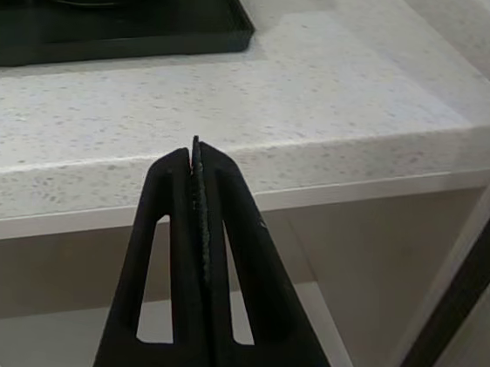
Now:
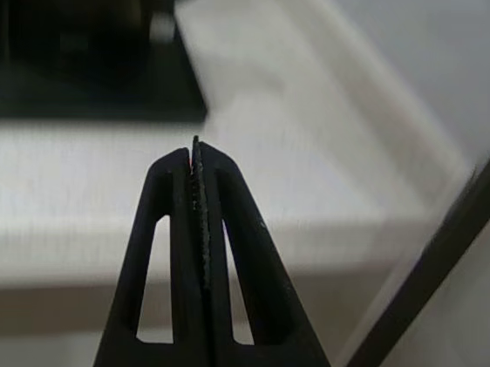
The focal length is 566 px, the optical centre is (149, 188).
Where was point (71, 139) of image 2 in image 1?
[102, 75]
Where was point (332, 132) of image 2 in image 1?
[397, 44]
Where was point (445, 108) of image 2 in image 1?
out of view
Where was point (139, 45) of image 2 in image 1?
out of view
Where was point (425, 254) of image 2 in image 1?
out of view
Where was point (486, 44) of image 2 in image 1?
out of view
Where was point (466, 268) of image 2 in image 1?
out of view
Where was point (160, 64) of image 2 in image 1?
out of view
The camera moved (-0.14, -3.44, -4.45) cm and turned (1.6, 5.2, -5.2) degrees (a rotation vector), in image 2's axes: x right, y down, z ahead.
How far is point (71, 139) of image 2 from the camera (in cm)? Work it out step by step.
Match in image 1: (102, 75)
Lens distortion: small
With the camera's turn undone = (102, 75) rotated by (-1.6, -5.2, 5.2) degrees = (60, 84)
Shift in y = 84 − 139 = -55 px
Pixels from centre = 84 − 188 = -104 px
Depth = (focal length × move down − pixels from centre × move ahead) ÷ shift = (566 × (-3.44) − (-104) × (-4.45)) ÷ (-55) = (-1947.04 − 462.8) ÷ (-55) = -2409.84 ÷ (-55) = 43.8 cm
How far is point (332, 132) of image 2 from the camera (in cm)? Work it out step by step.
Match in image 1: (397, 44)
Lens distortion: small
With the camera's turn undone = (397, 44) rotated by (-1.6, -5.2, 5.2) degrees = (347, 85)
Shift in y = 85 − 132 = -47 px
Pixels from centre = 85 − 188 = -103 px
Depth = (focal length × move down − pixels from centre × move ahead) ÷ shift = (566 × (-3.44) − (-103) × (-4.45)) ÷ (-47) = (-1947.04 − 458.35) ÷ (-47) = -2405.39 ÷ (-47) = 51.2 cm
